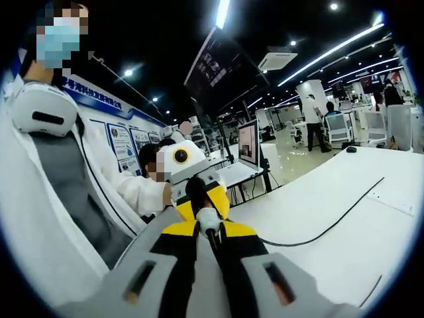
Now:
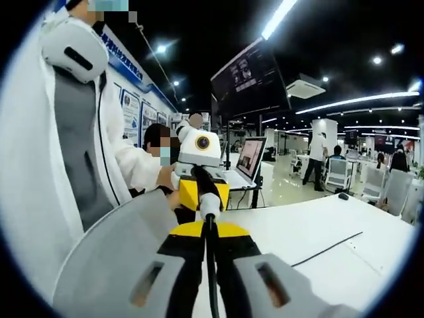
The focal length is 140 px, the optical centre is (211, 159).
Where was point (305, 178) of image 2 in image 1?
[309, 144]
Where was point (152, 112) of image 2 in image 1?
[142, 135]
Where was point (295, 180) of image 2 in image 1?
[300, 149]
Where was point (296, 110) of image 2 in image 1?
[277, 82]
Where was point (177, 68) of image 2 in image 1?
[151, 85]
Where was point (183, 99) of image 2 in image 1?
[168, 112]
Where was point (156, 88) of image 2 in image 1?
[137, 111]
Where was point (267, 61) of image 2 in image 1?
[228, 47]
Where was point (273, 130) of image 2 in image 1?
[263, 110]
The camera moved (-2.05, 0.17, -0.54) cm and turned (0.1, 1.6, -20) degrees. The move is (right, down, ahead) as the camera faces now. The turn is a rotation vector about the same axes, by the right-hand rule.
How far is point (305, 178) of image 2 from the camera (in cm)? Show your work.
In image 1: (309, 144)
Lens distortion: too large to triangulate
Depth by eye ≈ 316.9 cm
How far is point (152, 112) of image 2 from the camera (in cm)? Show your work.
In image 1: (142, 135)
Lens distortion: too large to triangulate
Depth by eye ≈ 303.6 cm
